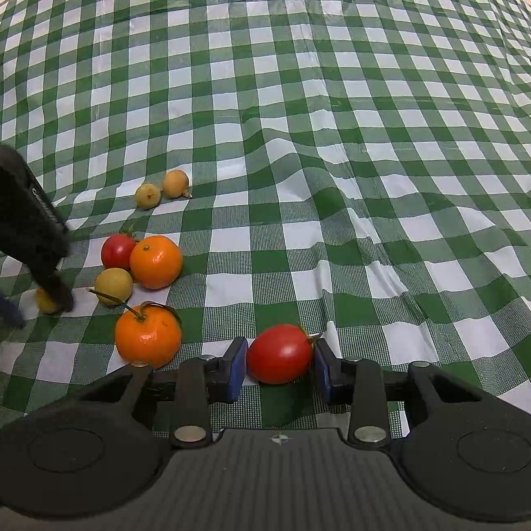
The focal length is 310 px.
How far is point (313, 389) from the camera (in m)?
0.134
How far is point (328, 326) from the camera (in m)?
0.171
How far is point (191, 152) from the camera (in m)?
0.330
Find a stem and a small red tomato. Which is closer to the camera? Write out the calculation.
Stem: pixel (115, 299), depth ~ 18.6 cm
Small red tomato: pixel (280, 353), depth ~ 12.5 cm
Comparison: 12.5 < 18.6
Answer: small red tomato
